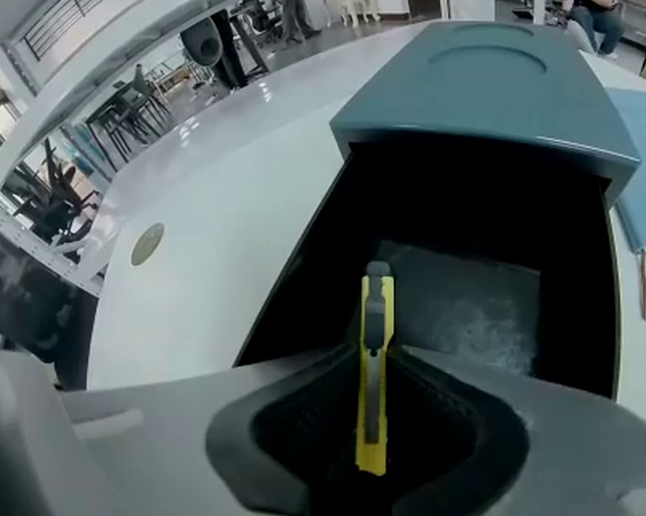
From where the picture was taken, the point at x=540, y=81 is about 8.2 centimeters away.
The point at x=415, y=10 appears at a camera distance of 201.1 centimeters.
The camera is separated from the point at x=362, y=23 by 253.5 centimeters.
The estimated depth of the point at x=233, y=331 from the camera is 17.4 centimeters.
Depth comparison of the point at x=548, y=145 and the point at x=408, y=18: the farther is the point at x=408, y=18.
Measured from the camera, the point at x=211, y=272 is 21.0 centimeters away.
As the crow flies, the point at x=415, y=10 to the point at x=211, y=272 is 380.8 centimeters.
